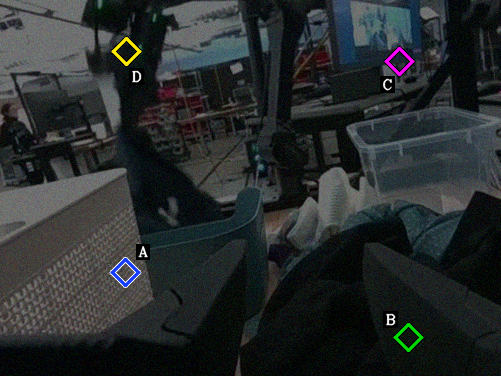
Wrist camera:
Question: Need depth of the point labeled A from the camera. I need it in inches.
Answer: 11.0 inches

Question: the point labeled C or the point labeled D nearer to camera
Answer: the point labeled D

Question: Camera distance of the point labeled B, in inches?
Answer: 3.0 inches

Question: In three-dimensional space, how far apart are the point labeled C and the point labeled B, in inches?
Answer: 51.1 inches

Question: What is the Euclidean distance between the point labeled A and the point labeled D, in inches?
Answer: 17.0 inches

